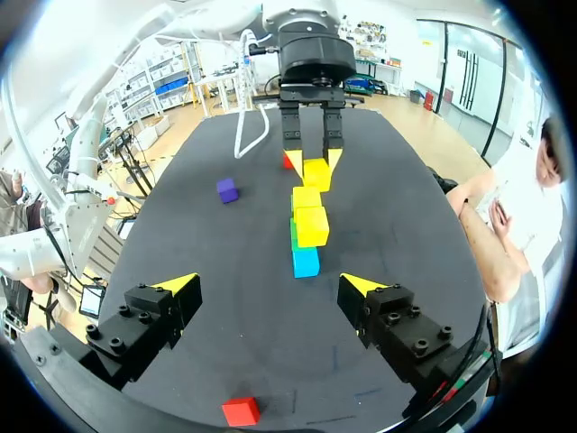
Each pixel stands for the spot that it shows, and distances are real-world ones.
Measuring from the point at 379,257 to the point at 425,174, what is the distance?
274 mm

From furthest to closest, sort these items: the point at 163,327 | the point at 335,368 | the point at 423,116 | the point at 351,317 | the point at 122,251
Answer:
the point at 423,116 → the point at 122,251 → the point at 335,368 → the point at 351,317 → the point at 163,327

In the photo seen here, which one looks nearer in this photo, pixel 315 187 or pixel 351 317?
pixel 351 317

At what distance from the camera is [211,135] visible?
53.3cm

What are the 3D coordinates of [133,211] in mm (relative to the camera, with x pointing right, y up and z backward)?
(-1411, -18, -1513)

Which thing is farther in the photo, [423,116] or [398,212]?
[423,116]

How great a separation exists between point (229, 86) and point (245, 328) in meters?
4.099

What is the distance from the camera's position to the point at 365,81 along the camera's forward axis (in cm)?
313.3

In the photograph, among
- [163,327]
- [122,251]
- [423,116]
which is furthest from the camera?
[423,116]

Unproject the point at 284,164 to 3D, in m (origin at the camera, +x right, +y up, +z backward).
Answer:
(0.018, 0.095, -0.394)

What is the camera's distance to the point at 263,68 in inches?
124.73

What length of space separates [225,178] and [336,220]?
0.777 ft

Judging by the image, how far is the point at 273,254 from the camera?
26.2 cm

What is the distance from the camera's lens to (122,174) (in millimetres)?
2040

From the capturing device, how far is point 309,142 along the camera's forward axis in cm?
44.7

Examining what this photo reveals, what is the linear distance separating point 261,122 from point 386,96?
4.247 metres

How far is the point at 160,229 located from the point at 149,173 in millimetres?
2049

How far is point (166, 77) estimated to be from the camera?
3102 mm

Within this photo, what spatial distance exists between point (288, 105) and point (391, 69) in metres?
5.039

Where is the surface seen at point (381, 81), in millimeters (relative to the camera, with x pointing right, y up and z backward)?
(2473, 2999, -3197)

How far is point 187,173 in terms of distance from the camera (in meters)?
0.414

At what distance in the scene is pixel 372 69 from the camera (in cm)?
303.3

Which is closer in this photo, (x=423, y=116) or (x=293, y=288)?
(x=293, y=288)
